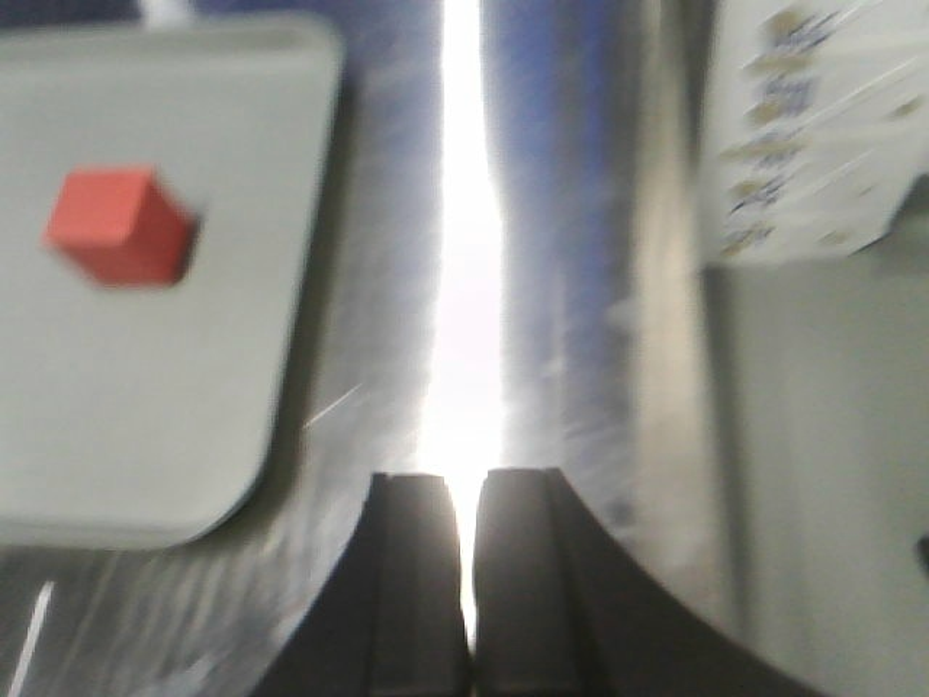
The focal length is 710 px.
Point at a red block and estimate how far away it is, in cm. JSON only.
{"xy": [119, 227], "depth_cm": 27.8}
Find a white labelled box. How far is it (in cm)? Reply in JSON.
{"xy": [815, 131], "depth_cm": 87.7}
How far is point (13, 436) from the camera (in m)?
0.285
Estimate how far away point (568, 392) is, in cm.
26.4
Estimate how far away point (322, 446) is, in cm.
27.0
